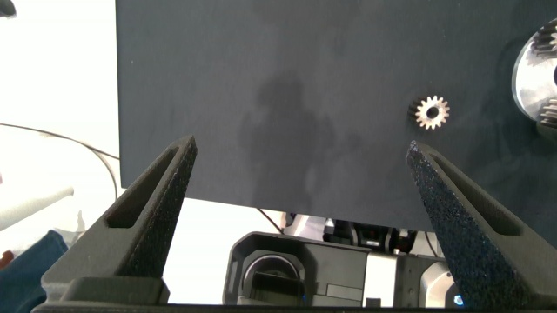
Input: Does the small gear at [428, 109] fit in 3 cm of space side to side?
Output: No.
